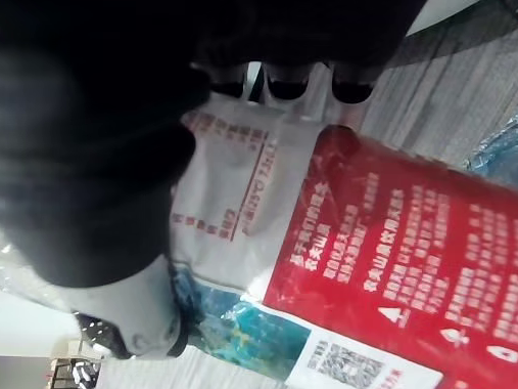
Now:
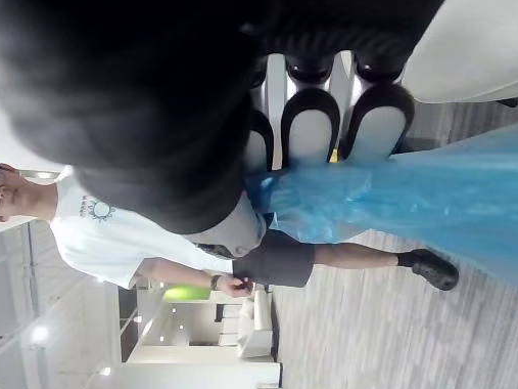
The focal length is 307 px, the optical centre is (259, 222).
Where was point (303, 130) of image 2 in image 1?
moved
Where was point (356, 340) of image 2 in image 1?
hidden
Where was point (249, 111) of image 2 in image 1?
on the gripper
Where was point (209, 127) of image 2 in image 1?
on the gripper
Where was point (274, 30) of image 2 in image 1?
on the gripper
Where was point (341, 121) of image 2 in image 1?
on the gripper
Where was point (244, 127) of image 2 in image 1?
on the gripper
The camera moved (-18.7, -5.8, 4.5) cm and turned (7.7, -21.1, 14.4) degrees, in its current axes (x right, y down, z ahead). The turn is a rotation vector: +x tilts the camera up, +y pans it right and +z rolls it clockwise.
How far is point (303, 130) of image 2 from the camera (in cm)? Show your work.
Match in image 1: it moved, so can't triangulate
Depth ≈ 10.7 cm
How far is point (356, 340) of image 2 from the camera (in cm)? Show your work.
Match in image 1: hidden, so can't triangulate
Depth ≈ 174.1 cm
